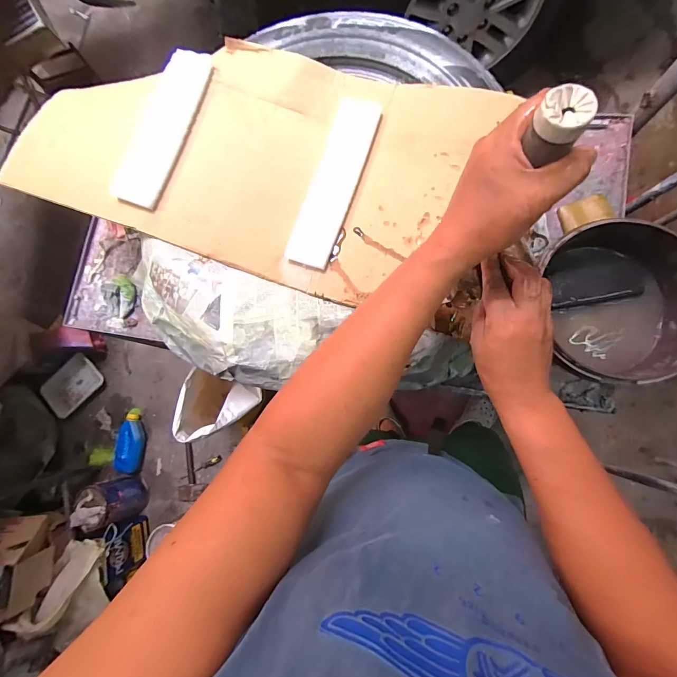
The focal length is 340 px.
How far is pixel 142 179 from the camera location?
0.574 m

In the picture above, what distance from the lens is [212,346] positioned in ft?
1.807

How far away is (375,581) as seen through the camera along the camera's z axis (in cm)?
23.7

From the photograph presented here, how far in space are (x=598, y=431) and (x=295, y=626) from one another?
144.3 centimetres

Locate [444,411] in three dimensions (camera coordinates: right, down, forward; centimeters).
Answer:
(41.0, 28.0, 132.9)

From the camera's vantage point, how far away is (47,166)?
0.689 metres

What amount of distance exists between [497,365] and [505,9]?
143.3 cm

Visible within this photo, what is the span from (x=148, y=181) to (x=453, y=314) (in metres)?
0.542

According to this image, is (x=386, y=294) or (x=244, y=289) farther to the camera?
(x=244, y=289)

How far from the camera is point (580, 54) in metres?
1.567

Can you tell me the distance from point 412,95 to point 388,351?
0.506 m

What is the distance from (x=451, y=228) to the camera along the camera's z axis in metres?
0.286

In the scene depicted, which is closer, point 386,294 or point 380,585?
point 380,585

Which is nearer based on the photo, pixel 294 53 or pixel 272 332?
pixel 272 332

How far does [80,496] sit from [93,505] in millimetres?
79

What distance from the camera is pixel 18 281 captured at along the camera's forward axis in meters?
1.822

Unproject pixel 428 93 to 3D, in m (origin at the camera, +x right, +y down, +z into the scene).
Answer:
(0.148, -0.403, 0.567)

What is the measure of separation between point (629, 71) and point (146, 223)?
78.76 inches

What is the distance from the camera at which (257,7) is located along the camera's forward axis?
1722 millimetres

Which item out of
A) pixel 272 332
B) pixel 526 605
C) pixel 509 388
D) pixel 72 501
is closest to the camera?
pixel 526 605

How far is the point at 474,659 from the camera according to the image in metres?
0.221

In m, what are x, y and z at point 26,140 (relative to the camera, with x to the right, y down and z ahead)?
(-0.593, -0.376, 0.654)

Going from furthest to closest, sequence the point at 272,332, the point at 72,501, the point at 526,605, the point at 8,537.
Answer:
the point at 72,501 > the point at 8,537 > the point at 272,332 > the point at 526,605
